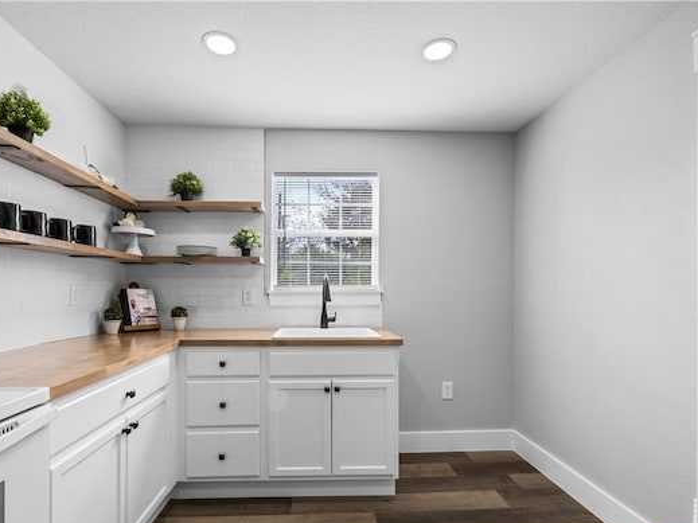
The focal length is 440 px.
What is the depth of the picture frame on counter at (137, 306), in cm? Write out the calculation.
Endpoints: (138, 287), (138, 331)
Actual span ≈ 29.6 cm
Span in pixels = 331 − 287 = 44 px
Distance = focal length × actual span / span in pixels = 440 × 29.6 / 44 = 296.0 cm
